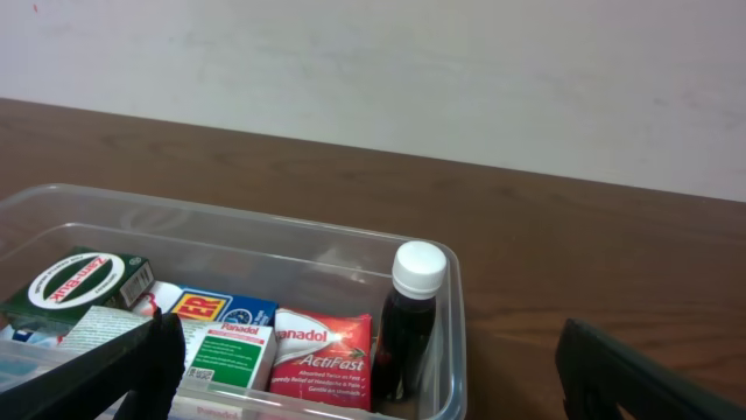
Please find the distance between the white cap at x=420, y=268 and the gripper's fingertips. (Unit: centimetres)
11 cm.
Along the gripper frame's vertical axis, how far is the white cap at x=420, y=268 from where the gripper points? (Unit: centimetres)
Down by 4 cm.
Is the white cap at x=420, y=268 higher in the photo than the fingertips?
Yes.
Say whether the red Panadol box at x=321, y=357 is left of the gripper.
Yes.
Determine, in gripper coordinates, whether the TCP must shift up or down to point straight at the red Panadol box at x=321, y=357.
Down.
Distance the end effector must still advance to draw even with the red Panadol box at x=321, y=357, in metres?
0.10 m.
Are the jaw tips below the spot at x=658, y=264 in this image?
Yes.
